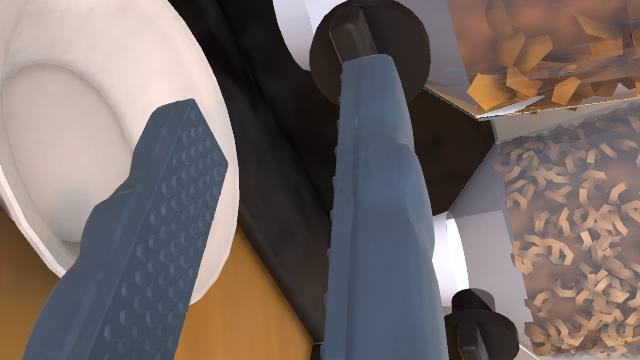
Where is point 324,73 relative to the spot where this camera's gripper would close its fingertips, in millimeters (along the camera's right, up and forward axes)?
(-6, 21, 77)

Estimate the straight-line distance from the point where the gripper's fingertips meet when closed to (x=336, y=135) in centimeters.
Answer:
31.7

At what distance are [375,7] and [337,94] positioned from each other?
3.7 centimetres

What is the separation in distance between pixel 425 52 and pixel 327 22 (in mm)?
36

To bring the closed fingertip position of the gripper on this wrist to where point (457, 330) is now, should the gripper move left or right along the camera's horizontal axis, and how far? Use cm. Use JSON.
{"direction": "right", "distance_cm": 6.4}

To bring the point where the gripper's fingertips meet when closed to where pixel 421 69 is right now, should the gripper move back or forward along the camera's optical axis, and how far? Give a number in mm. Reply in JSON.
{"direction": "forward", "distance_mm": 71}

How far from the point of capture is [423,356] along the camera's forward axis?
0.226 ft

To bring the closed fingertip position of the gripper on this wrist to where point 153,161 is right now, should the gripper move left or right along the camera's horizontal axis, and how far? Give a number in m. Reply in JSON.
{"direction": "left", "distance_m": 0.043}

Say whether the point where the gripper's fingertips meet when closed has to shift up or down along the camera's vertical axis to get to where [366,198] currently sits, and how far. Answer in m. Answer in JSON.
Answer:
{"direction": "down", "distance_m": 0.022}

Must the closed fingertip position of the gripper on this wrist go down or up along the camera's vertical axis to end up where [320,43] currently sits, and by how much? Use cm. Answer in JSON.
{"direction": "up", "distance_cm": 3.0}

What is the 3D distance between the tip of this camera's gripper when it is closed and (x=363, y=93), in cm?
2.0

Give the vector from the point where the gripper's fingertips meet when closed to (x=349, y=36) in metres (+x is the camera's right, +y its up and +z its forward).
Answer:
(0.002, 0.027, 0.047)

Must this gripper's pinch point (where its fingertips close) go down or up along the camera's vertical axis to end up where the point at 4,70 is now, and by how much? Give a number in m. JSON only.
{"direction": "up", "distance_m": 0.023}

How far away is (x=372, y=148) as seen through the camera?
0.100m

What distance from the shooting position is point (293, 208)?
0.447 meters

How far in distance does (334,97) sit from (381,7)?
40 millimetres

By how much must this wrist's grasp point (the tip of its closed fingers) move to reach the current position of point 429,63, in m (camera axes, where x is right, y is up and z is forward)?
(0.031, 0.023, 0.069)

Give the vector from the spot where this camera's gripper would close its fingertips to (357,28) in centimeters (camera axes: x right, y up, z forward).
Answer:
(0.4, 2.9, 4.7)

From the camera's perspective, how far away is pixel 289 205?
44.1cm

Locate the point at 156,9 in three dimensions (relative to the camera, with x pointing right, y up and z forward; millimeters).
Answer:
(-77, 80, 269)
